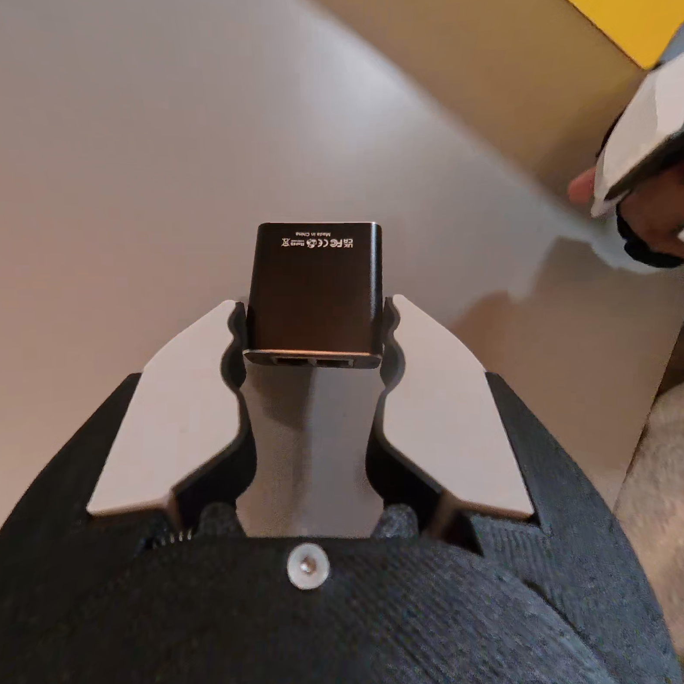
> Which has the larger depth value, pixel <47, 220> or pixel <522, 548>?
pixel <47, 220>
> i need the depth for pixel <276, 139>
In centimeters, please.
about 18.4 centimeters
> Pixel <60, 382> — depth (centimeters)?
about 14.5 centimeters
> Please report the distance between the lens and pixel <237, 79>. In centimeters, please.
about 17.9 centimeters
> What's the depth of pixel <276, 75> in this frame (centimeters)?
about 18.6 centimeters
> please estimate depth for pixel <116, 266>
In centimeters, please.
about 15.5 centimeters
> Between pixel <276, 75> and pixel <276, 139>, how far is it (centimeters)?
about 3.8 centimeters
